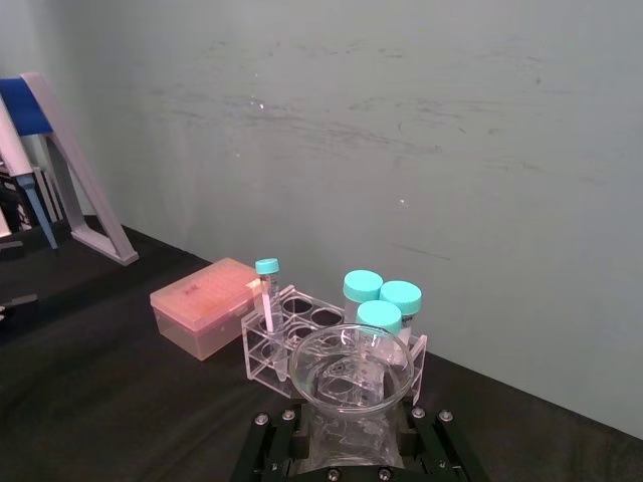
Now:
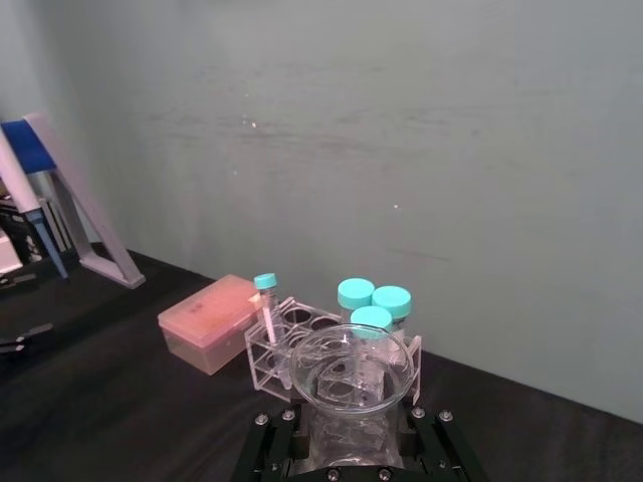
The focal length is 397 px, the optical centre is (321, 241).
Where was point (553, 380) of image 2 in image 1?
[547, 388]
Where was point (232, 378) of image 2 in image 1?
[224, 365]
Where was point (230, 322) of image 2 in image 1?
[226, 307]
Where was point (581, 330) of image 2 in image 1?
[581, 341]
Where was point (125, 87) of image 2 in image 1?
[129, 58]
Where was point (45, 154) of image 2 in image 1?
[42, 116]
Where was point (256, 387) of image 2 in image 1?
[249, 376]
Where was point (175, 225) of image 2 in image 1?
[172, 204]
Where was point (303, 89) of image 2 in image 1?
[316, 73]
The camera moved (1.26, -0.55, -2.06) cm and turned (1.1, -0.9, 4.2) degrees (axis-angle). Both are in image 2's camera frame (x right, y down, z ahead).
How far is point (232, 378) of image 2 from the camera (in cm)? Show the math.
Same point in image 1: (224, 365)
Lens distortion: small
Without the rotation = (224, 365) rotated by (-1.1, 0.9, -4.2) degrees = (240, 380)
Shift in x = 240 - 232 = 8 px, too small to triangulate
Depth ≈ 44.3 cm
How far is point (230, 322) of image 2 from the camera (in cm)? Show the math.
Same point in image 1: (226, 307)
Lens distortion: small
Without the rotation = (226, 307) rotated by (-1.1, 0.9, -4.2) degrees = (238, 321)
Shift in x = 238 - 230 = 8 px, too small to triangulate
Depth ≈ 45.5 cm
